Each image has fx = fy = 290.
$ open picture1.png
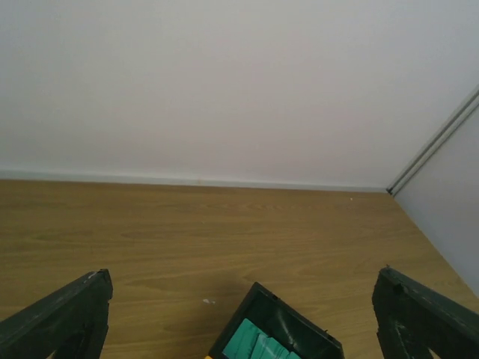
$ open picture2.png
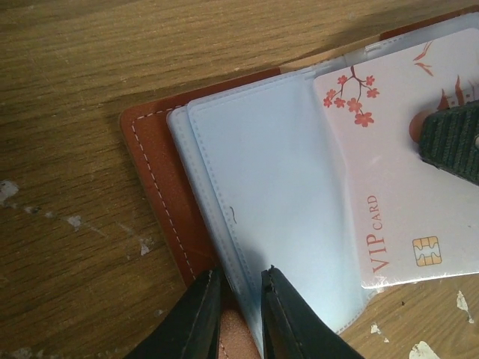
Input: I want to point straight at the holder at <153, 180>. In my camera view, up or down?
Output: Up
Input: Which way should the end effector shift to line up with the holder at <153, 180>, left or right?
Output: Left
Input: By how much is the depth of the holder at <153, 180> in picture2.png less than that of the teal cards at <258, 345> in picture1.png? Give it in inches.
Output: 12.8 in
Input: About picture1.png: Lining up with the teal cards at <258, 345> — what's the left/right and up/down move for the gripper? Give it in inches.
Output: Right: 1.1 in, then down: 12.5 in
